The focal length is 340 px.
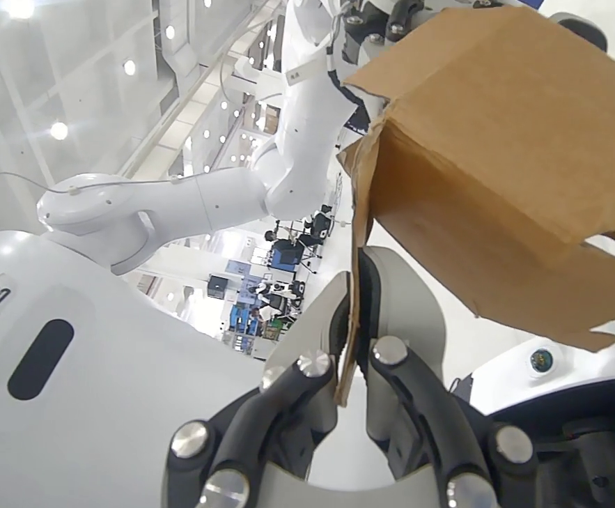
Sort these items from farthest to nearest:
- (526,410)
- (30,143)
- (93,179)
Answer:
1. (30,143)
2. (526,410)
3. (93,179)

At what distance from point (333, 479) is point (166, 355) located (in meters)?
0.222

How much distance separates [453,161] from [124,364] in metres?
0.333

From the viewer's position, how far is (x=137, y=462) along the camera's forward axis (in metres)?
0.288

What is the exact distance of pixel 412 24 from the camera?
16.6 centimetres

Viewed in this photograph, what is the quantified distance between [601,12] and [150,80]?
647.2cm

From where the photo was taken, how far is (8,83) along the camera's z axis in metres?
3.684

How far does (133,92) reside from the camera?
5.379 meters

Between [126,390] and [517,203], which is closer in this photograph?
[517,203]

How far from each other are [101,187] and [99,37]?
5436 millimetres

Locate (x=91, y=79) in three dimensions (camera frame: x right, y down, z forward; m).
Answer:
(-2.825, -2.290, 4.626)

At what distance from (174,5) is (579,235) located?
6959mm

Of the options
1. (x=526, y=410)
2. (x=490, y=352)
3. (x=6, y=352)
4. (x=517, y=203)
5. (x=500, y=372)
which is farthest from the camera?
(x=490, y=352)

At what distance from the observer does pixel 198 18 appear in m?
5.995

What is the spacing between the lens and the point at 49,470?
0.249 m

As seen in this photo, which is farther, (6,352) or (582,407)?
(582,407)

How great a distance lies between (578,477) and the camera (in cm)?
51.5

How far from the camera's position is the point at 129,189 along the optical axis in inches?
18.78

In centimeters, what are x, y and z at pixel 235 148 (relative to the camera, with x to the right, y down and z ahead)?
(-128.6, -196.3, 646.6)

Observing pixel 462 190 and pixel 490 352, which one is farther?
pixel 490 352

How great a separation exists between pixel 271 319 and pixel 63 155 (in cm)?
355.9

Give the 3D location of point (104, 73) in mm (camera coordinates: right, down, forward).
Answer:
(-2746, -2458, 4793)

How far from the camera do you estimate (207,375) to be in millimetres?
364
